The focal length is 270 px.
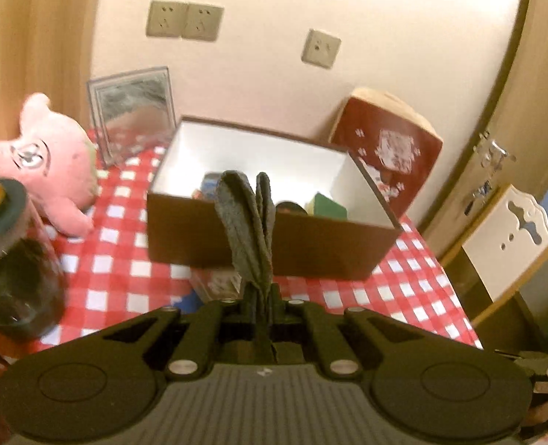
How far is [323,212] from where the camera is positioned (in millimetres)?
473

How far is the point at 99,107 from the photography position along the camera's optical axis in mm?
396

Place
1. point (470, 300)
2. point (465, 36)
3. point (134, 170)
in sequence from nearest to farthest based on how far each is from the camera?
point (134, 170), point (465, 36), point (470, 300)

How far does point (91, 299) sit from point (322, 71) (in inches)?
27.15

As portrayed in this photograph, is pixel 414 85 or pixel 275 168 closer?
pixel 275 168

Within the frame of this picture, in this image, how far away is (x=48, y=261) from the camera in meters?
0.213

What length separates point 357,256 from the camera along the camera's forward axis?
0.384 metres

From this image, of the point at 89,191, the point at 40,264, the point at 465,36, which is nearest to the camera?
the point at 40,264

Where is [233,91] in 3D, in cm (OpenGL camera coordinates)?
(-9.8, 32.3, -61.6)

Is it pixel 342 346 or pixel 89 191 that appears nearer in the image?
pixel 342 346

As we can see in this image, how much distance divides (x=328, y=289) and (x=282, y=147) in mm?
281

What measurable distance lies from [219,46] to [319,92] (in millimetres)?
281

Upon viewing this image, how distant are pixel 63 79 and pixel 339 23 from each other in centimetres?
63.8

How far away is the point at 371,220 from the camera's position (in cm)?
44.0

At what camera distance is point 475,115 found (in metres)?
0.783

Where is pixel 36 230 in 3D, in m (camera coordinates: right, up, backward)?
(-0.230, -0.008, -0.193)

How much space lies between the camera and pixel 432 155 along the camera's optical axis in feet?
1.619

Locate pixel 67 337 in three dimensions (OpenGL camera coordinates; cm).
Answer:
(-23.4, -13.2, -22.6)

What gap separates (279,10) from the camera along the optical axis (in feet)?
1.635

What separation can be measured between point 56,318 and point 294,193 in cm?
48.1

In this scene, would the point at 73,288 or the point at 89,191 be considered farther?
the point at 89,191

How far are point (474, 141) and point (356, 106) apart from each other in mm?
758

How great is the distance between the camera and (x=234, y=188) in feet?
0.354
